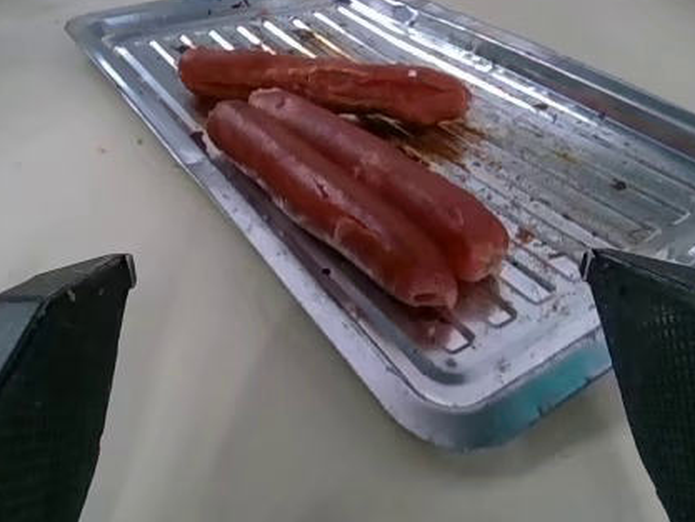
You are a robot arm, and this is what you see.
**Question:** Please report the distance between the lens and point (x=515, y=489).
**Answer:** Roughly 4.6 in from the viewpoint.

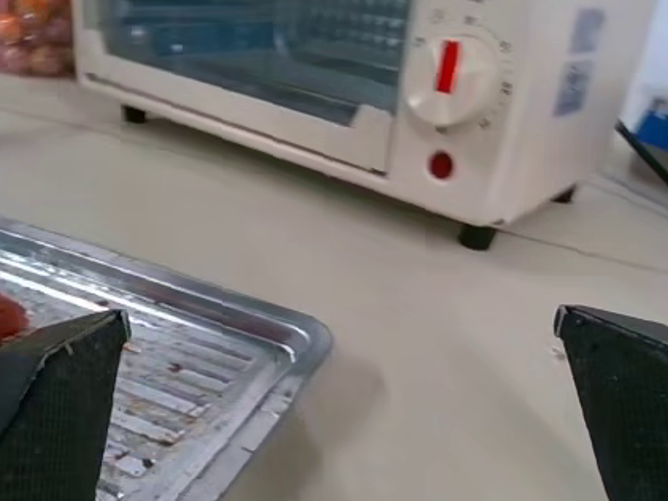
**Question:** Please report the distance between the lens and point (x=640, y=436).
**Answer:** Roughly 3.0 in from the viewpoint.

